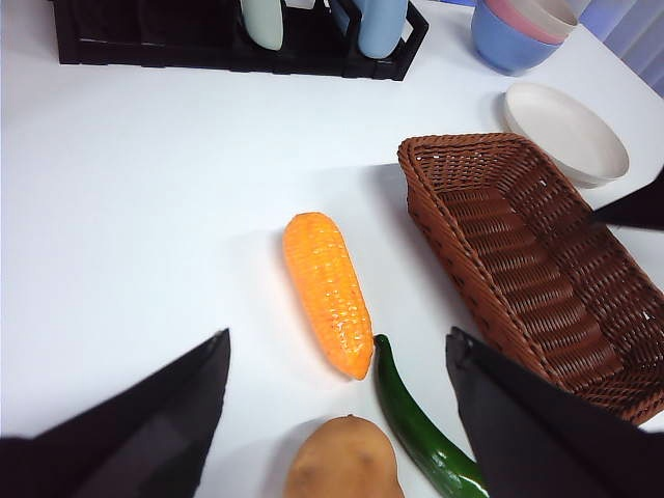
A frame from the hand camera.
(1) Please tell me the depth of the white plate at pixel [565, 129] as seen from the camera. Answer in mm. Leave out the unit.
Solution: 707
(2) Which of the basket at pixel [529, 260] and point [647, 192] is at the greater distance from the camera?
Solution: basket at pixel [529, 260]
(3) What is the Euclidean distance between point [588, 114] and the cucumber at pixel [420, 430] in mm? Leave out the unit.
Solution: 620
